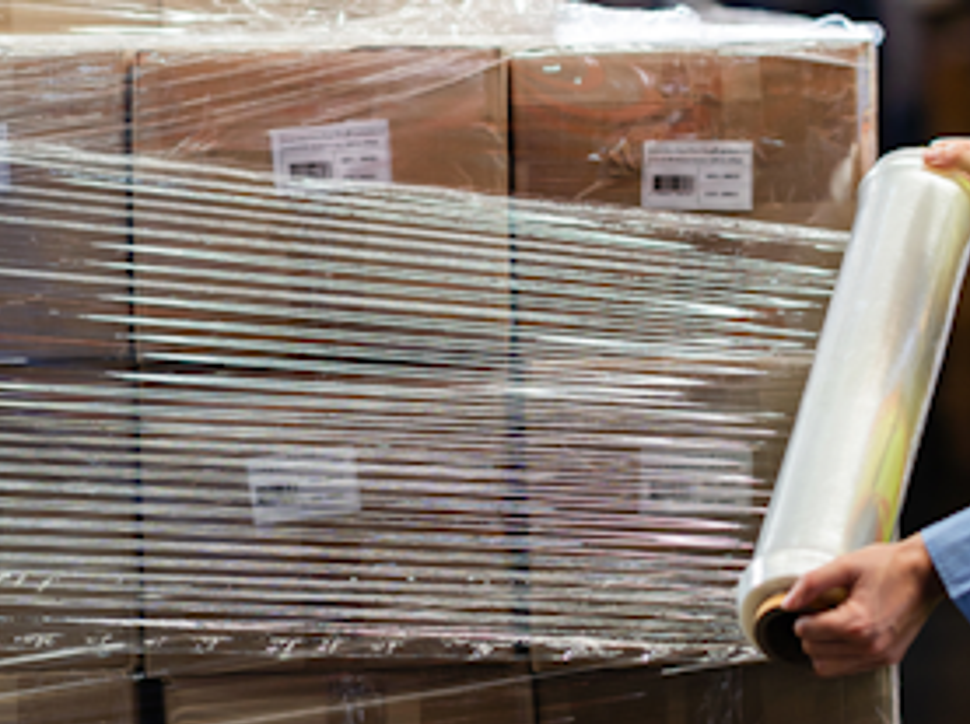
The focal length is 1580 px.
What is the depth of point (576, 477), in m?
1.897
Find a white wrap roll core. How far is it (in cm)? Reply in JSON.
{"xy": [866, 382], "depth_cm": 151.2}
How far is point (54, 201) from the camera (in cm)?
189.9
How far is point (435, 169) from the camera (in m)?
1.897
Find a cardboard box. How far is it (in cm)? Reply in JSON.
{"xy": [327, 519], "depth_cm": 188.5}
